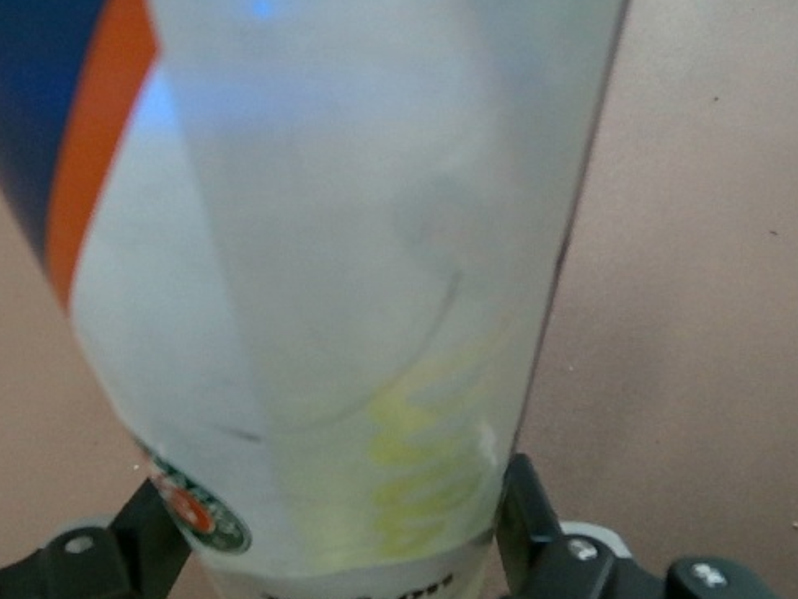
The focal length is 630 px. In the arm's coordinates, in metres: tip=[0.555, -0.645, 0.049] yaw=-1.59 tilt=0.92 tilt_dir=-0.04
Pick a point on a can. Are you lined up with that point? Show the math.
Can: pixel (351, 224)
Where the gripper would land if it went straight down: (356, 578)
Error right in the image ≈ 0.005 m
Error up in the image ≈ -0.025 m (measured in the arm's xy plane; from this camera angle, the point appears above the landing spot)
Image right, in the arm's axes = (cos(yaw), sin(yaw)) = (cos(-1.59), sin(-1.59)) = (-0.019, -1.000)
Image up, in the arm's axes = (-sin(yaw), cos(yaw)) = (1.000, -0.019)
Move = error right × image right + error up × image up = 0.005 × (-0.019, -1.000) + (-0.025) × (1.000, -0.019) = (-0.025, -0.005) m
New position = tip + move = (0.555, -0.645) + (-0.025, -0.005) = (0.530, -0.650) m
Length of the move = √((-0.025)² + (-0.005)²) = 0.025 m
Lined up (within 0.02 m)? 0.025 ≥ 0.02, so no
